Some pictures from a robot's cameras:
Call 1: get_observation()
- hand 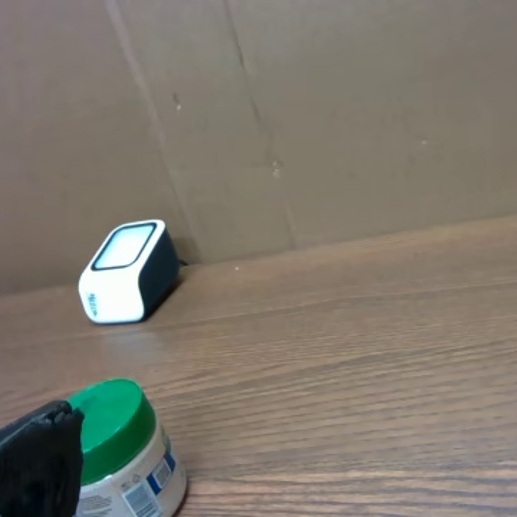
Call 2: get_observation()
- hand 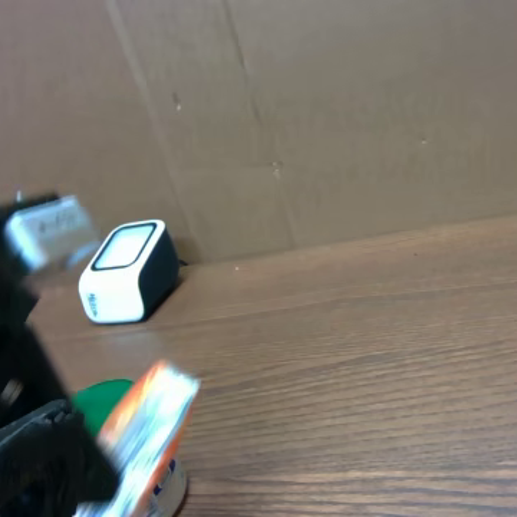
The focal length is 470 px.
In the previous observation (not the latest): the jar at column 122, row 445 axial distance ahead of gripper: 12.7cm
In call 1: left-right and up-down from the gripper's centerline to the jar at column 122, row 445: 11.9cm left; 14.1cm down
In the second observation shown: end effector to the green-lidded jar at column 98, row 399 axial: 15.9cm
